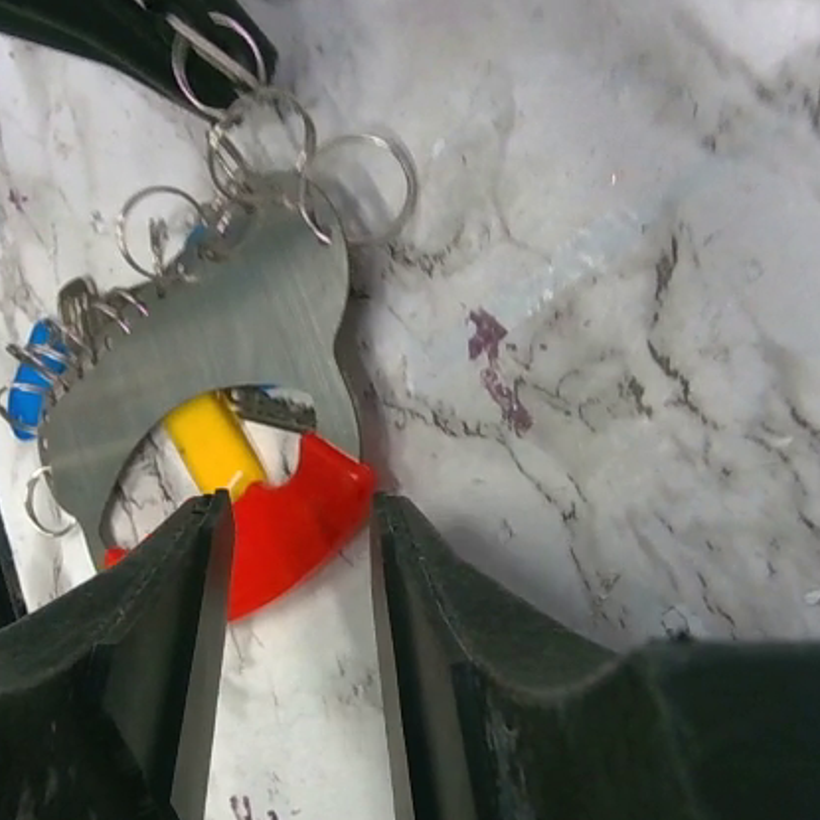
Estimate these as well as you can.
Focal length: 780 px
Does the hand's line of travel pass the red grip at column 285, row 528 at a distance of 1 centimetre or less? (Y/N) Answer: N
